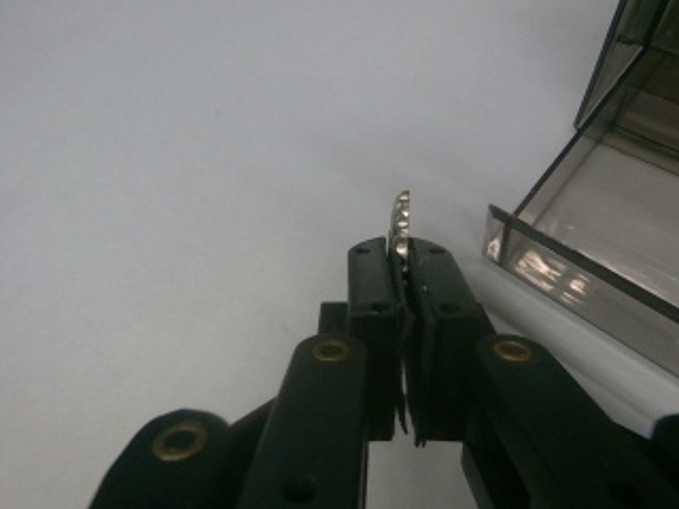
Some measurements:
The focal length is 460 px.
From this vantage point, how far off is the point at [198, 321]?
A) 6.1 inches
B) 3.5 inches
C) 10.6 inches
A
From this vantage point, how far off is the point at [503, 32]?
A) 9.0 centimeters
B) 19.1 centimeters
B
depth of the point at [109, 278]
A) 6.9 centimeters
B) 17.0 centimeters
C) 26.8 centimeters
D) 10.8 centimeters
B
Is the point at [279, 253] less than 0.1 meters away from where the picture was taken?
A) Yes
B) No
B
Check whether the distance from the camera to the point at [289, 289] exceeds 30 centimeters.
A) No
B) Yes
A
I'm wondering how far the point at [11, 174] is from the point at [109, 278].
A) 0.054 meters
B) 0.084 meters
B
